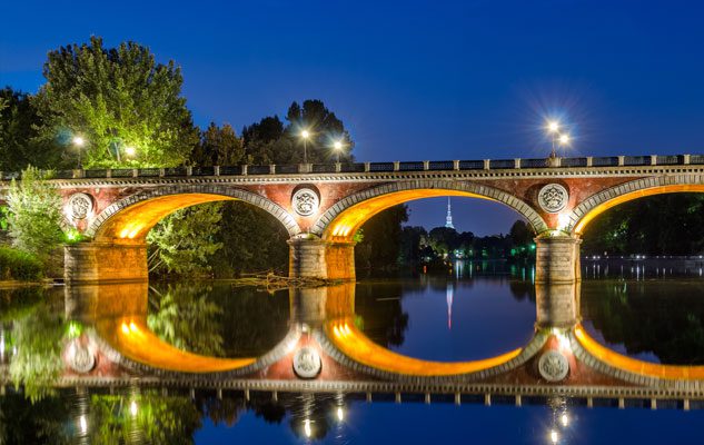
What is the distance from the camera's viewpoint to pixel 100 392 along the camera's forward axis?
13.8 meters

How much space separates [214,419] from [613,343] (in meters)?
12.3

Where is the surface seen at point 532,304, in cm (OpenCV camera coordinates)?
(817, 370, 3469)

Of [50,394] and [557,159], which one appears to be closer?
[50,394]

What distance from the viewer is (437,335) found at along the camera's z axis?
2305 cm

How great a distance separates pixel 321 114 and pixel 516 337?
60.1 m

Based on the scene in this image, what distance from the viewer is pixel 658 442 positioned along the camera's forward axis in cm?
1045

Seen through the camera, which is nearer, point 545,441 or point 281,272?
point 545,441

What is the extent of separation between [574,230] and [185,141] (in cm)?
3295

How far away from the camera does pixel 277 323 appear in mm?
25609

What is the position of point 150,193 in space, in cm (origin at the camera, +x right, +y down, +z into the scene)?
(-1368, -200, 5203)

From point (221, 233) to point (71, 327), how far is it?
39922 millimetres

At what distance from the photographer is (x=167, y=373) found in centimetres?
1584

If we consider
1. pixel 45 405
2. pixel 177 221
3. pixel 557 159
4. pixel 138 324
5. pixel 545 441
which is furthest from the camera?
pixel 177 221

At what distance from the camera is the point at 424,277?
2751 inches

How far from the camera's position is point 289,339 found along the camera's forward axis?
21141mm

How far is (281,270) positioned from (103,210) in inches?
764

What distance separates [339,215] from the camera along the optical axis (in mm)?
50062

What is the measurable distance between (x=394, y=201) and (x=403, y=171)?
26.8ft

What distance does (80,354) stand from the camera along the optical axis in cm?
1844

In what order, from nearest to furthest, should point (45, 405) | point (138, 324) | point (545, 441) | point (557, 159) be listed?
point (545, 441) → point (45, 405) → point (138, 324) → point (557, 159)

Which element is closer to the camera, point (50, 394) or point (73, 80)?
point (50, 394)

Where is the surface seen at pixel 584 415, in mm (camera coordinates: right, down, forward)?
(3561, 2956, 11727)
